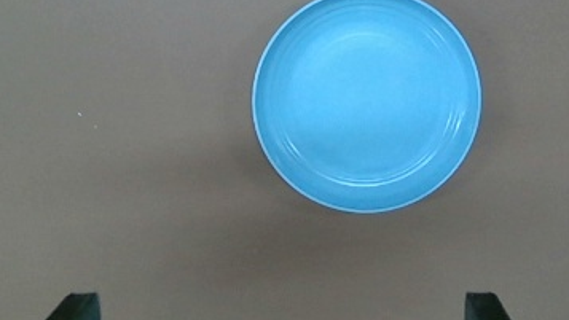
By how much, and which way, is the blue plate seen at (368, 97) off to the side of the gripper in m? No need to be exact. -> 0.05 m right, more or less.
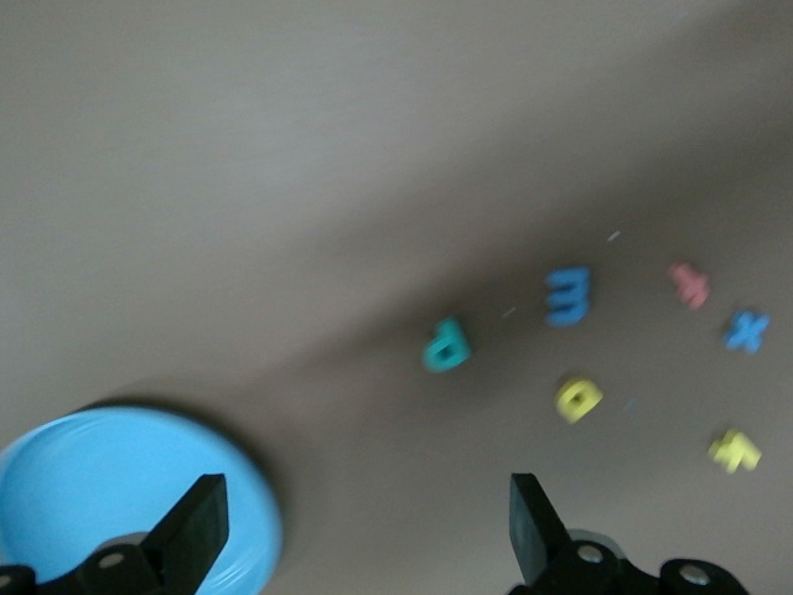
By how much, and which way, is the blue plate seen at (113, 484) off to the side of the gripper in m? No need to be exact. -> 0.20 m left, more or less.
